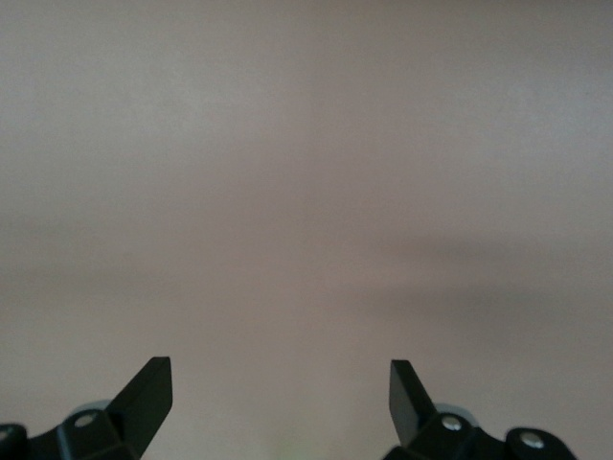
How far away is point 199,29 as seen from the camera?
19.95 inches

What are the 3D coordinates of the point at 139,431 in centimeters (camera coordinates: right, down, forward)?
(-5.6, 6.6, 12.2)

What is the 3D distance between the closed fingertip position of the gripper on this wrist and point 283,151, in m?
0.413

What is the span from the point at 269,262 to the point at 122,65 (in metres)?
0.352

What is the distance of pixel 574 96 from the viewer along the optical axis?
50.7 centimetres

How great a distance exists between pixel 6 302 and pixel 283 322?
458 millimetres

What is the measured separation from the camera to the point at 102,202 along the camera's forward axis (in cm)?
56.4

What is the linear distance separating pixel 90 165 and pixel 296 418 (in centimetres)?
52.5

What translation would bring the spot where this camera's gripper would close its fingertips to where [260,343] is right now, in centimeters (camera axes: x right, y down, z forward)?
(-6.9, 12.3, 44.0)

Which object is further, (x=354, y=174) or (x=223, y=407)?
(x=223, y=407)

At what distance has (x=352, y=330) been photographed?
59.3 centimetres

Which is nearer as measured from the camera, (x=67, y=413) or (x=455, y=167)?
(x=455, y=167)

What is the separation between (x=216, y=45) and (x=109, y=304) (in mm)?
434

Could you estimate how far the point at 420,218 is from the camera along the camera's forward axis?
1.806ft

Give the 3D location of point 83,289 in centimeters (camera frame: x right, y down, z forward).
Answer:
(-36.4, 9.4, 59.5)

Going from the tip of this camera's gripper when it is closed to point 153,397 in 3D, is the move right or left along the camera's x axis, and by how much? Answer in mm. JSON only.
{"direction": "left", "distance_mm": 45}

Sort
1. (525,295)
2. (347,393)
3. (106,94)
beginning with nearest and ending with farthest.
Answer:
(106,94) → (525,295) → (347,393)

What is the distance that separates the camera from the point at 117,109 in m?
0.534

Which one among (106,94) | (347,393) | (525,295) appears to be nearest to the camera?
(106,94)

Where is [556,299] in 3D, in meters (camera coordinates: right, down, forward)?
(0.383, 0.105, 0.567)

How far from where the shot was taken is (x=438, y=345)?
23.27 inches

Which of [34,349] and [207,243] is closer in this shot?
[207,243]

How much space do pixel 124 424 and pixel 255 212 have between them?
0.454 metres

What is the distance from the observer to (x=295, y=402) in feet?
2.048

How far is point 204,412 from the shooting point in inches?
24.97

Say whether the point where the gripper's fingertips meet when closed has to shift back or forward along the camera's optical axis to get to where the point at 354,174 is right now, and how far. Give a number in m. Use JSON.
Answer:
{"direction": "forward", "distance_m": 0.377}

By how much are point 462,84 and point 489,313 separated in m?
0.346
